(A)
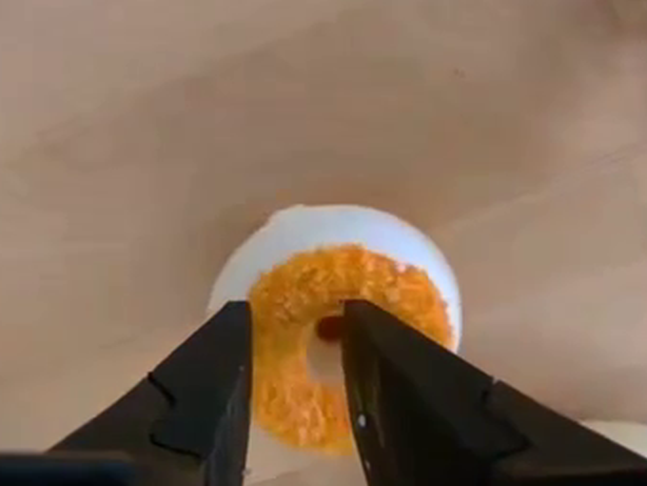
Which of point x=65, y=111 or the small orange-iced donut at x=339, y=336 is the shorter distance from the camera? The small orange-iced donut at x=339, y=336
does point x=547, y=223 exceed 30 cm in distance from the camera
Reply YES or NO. NO
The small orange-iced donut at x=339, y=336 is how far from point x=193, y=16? 6.8 cm
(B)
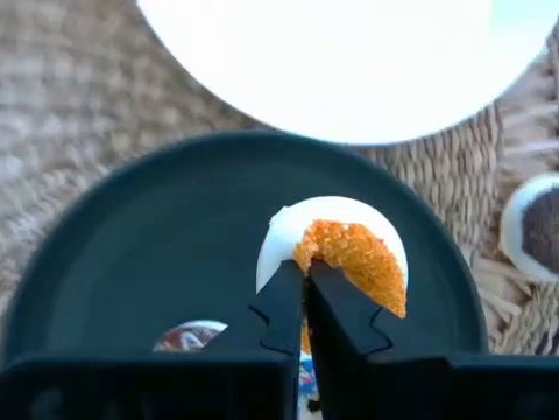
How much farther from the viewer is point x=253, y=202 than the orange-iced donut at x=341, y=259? 5.7 cm
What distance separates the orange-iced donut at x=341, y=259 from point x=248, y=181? 6.7 cm
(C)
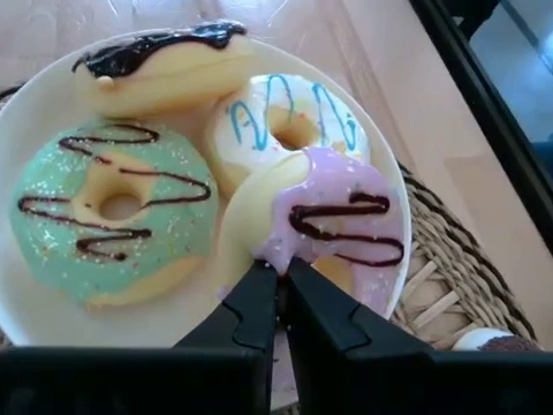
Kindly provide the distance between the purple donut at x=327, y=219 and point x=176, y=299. 8.1 cm
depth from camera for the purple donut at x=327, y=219 11.0 cm
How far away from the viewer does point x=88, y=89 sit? 14.5 cm
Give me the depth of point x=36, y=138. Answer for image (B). 16.6 cm
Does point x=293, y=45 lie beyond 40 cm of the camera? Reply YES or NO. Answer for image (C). NO
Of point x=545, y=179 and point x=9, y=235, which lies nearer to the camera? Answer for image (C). Point x=9, y=235
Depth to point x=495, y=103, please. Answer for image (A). 13.1 cm
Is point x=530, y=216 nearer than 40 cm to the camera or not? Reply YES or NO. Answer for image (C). YES
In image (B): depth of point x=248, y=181 16.0 cm
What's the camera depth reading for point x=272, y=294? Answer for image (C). 8.0 cm
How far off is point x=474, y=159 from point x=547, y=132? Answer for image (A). 1.5 cm
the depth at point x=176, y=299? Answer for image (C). 15.5 cm
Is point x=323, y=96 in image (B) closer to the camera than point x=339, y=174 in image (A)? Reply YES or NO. NO
